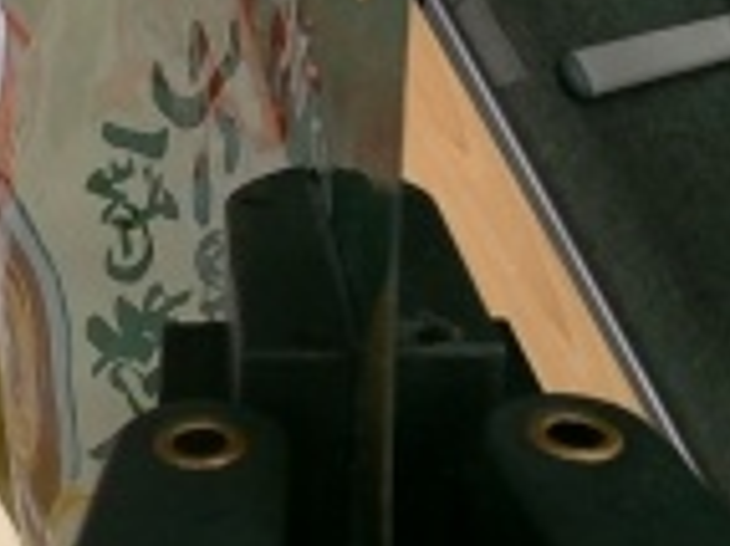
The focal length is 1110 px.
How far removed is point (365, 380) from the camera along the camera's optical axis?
0.077m

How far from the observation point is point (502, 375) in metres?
0.082

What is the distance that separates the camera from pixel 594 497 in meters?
0.069

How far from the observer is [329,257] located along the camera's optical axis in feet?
0.293

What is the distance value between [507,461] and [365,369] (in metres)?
0.012

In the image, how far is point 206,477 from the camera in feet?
0.224

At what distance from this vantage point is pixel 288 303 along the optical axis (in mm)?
84

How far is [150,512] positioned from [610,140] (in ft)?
5.035

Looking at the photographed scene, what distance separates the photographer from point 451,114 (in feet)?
1.644

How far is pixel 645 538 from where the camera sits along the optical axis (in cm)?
6.5

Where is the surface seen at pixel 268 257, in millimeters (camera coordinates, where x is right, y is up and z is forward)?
(-8, 1, 90)

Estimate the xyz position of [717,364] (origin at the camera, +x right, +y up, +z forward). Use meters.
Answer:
(0.447, -0.114, 1.509)

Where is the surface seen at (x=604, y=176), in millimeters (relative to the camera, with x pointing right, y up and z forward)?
(313, 132, 1519)

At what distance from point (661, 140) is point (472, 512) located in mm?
1587

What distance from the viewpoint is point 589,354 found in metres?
0.493
